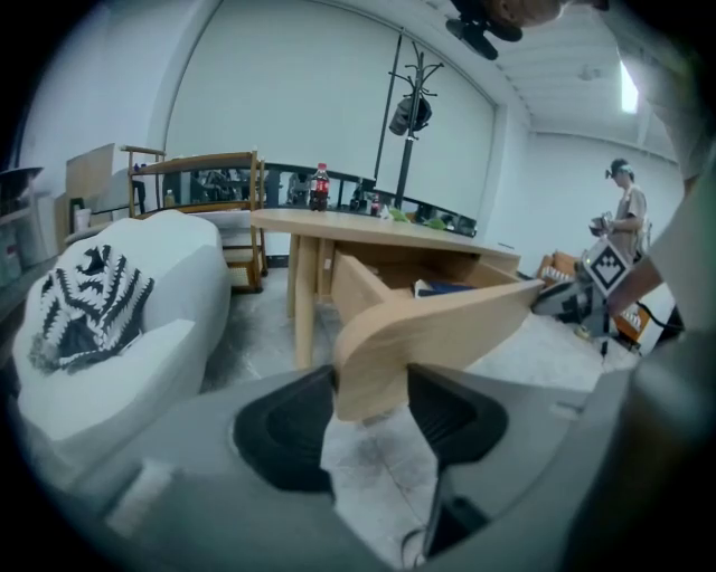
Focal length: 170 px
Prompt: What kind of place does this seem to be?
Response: A white-walled indoor room with furniture

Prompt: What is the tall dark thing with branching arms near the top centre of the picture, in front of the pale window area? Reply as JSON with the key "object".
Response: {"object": "coat stand"}

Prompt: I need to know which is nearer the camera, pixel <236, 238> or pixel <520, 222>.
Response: pixel <236, 238>

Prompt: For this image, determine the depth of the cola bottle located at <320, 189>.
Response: approximately 19.2 inches

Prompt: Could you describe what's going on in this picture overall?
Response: A gripper with dark fingers is in front of a light wooden table whose drawer is pulled open. A white armchair with a black and white patterned cloth on it is to the left, and a wooden shelf-like piece and a coat stand are further back. On the right, a person wearing a cap and headgear stands holding some equipment.

